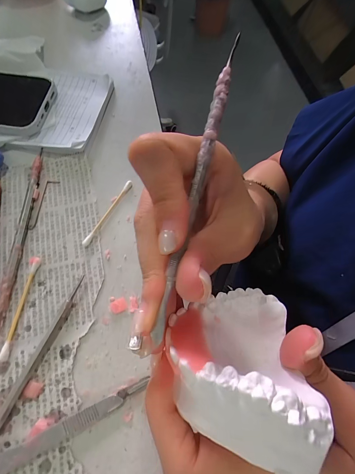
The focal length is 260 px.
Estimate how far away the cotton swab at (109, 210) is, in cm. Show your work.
Opposite edges: (131, 181), (83, 246)
Real span across the line of sight: about 7.1 cm
Span in pixels = sqrt((131 - 83)^2 + (246 - 181)^2) = 81 px
Distance = focal length * real span / span in pixels = 260 * 7.1 / 81 = 22.8 cm
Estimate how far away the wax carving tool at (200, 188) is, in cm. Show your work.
Opposite edges: (236, 36), (153, 349)
Real span across the line of sight: about 14.4 cm
Span in pixels = sqrt((236 - 153)^2 + (349 - 36)^2) = 324 px
Distance = focal length * real span / span in pixels = 260 * 14.4 / 324 = 11.6 cm
